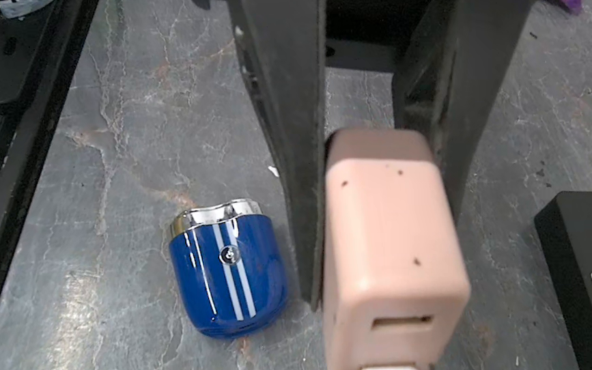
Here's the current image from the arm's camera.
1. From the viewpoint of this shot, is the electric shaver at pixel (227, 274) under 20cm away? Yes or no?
No
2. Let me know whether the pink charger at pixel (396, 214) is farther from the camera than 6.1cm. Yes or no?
Yes
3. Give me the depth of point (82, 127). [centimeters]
Its depth is about 33.6cm.
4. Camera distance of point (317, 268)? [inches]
I'd say 4.3in.
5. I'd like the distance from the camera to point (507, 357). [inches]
Around 10.4in.
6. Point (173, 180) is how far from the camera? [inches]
Approximately 12.6in.
